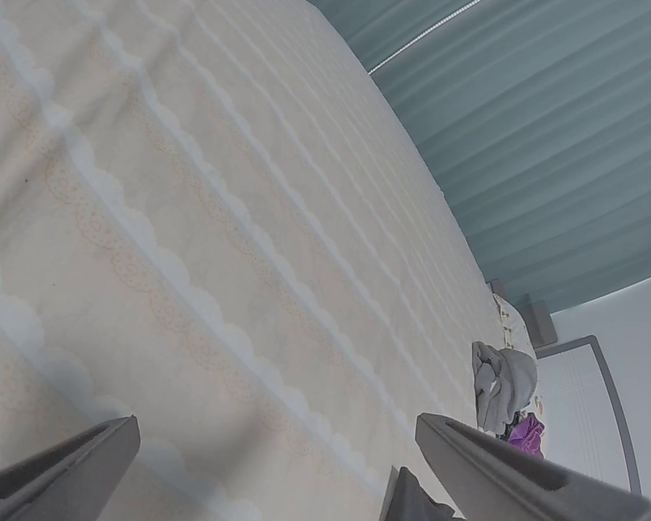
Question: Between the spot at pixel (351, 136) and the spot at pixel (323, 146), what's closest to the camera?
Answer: The spot at pixel (323, 146)

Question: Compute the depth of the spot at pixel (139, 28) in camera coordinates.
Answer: 19.1 centimetres

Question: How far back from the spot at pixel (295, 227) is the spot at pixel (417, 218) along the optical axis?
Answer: 36.9 centimetres

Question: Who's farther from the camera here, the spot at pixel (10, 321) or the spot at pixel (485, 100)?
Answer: The spot at pixel (485, 100)

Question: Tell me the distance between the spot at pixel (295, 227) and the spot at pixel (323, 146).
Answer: 17.3 centimetres

